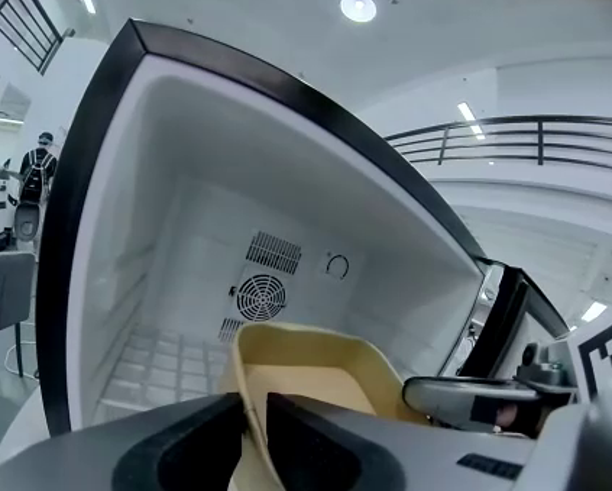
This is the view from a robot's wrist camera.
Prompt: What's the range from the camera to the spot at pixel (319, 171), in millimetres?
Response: Around 160 mm.

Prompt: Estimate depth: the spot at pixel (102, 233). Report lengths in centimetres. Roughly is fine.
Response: About 8 cm.

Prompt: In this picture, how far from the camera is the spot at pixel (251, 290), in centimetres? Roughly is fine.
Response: Close to 32 cm.

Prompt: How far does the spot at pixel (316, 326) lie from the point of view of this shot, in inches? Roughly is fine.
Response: About 16 in.

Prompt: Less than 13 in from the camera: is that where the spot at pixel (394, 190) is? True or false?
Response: true

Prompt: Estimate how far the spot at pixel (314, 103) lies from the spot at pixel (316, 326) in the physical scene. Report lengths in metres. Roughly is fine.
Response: It's about 0.36 m.

